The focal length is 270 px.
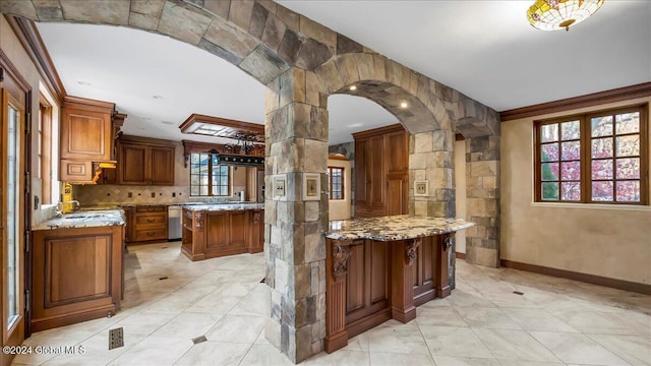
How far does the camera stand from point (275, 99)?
215 cm

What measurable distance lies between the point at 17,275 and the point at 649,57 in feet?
19.1

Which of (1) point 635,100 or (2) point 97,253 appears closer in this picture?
(2) point 97,253

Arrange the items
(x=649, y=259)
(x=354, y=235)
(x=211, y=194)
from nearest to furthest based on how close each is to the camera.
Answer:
1. (x=354, y=235)
2. (x=649, y=259)
3. (x=211, y=194)

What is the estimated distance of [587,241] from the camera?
3.71m

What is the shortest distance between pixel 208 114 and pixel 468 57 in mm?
3831

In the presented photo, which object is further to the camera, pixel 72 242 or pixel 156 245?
pixel 156 245

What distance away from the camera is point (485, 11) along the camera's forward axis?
1.95m

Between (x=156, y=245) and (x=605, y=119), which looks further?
(x=156, y=245)

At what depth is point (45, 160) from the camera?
10.8ft

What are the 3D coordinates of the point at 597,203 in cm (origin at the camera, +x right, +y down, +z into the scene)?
(367, 28, 370)

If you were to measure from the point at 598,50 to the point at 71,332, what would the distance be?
17.3 feet

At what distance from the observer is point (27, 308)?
229 centimetres

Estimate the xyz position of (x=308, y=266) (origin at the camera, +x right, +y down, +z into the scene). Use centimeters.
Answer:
(-12, 61, 199)

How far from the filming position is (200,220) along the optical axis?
4746 mm

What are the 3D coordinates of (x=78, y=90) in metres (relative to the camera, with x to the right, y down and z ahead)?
(-3.08, -1.15, 3.42)

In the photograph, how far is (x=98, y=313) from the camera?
2621mm

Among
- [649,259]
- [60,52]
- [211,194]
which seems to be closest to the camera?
[60,52]

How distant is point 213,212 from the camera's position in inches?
190

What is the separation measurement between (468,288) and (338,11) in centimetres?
346

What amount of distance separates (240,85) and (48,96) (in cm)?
212

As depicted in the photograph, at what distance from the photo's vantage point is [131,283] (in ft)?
11.8

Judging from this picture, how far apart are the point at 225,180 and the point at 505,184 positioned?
6.57 metres
